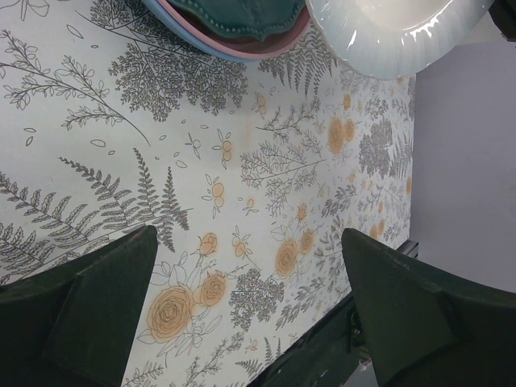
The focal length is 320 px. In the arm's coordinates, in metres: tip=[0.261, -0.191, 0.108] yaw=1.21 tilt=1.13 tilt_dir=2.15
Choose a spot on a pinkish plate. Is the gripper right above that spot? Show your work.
Pinkish plate: at (243, 50)
Where the gripper would land: (142, 218)
Gap right in the picture ≈ 0.053 m
Gap up in the picture ≈ 0.114 m
Picture right, in the arm's axes = (cos(yaw), sin(yaw)) = (cos(1.21), sin(1.21)) = (0.353, 0.936)
Picture up, in the arm's axes = (-sin(yaw), cos(yaw)) = (-0.936, 0.353)
Move = gap right × picture right + gap up × picture up = 0.053 × (0.353, 0.936) + 0.114 × (-0.936, 0.353) = (-0.088, 0.090) m
Goal = tip + move = (0.261, -0.191) + (-0.088, 0.090) = (0.173, -0.101) m
Length of the move = √((-0.088)² + 0.090²) = 0.126 m
Lined up (within 0.02 m)? 0.126 ≥ 0.02, so no
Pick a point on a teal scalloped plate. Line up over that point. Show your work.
Teal scalloped plate: at (243, 14)
Where the gripper would land: (142, 218)
Gap right in the picture ≈ 0.052 m
Gap up in the picture ≈ 0.138 m
Picture right, in the arm's axes = (cos(yaw), sin(yaw)) = (cos(1.21), sin(1.21)) = (0.353, 0.936)
Picture up, in the arm's axes = (-sin(yaw), cos(yaw)) = (-0.936, 0.353)
Move = gap right × picture right + gap up × picture up = 0.052 × (0.353, 0.936) + 0.138 × (-0.936, 0.353) = (-0.111, 0.097) m
Goal = tip + move = (0.261, -0.191) + (-0.111, 0.097) = (0.150, -0.094) m
Length of the move = √((-0.111)² + 0.097²) = 0.147 m
Lined up to begin with (within 0.02 m)? 0.147 ≥ 0.02, so no
